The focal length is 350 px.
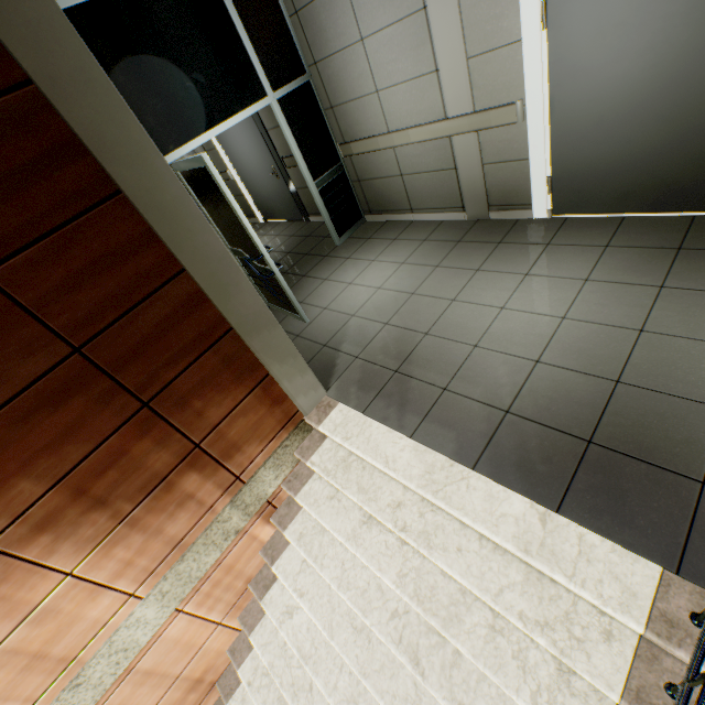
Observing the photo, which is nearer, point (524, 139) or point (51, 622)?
point (51, 622)

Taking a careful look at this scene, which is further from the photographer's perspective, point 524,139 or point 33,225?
point 524,139

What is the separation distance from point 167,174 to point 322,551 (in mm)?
2830

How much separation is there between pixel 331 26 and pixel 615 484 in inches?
198

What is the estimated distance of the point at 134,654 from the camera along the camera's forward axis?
2.57m

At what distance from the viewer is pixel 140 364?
215cm

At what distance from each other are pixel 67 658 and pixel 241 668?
4.69ft

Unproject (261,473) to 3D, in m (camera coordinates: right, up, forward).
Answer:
(-0.77, -1.02, 2.97)

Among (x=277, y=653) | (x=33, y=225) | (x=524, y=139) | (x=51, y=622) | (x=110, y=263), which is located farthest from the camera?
(x=524, y=139)

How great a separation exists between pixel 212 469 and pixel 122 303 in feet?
4.48

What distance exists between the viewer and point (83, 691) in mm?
2369

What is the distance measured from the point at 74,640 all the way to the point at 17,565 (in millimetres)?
745

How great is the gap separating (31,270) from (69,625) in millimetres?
2204

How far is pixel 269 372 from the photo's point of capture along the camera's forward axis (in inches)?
111

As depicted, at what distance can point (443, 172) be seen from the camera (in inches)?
169

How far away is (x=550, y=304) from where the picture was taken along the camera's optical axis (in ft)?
9.80

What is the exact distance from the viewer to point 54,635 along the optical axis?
7.18 feet

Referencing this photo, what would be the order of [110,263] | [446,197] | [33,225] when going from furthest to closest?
1. [446,197]
2. [110,263]
3. [33,225]

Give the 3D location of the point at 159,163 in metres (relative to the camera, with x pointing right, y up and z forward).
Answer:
(-1.06, 1.04, 1.94)

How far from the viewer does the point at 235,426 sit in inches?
107

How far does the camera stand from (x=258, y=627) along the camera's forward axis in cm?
310

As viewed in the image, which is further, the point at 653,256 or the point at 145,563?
the point at 653,256

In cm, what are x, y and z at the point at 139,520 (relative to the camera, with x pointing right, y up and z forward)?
(-144, -113, 238)
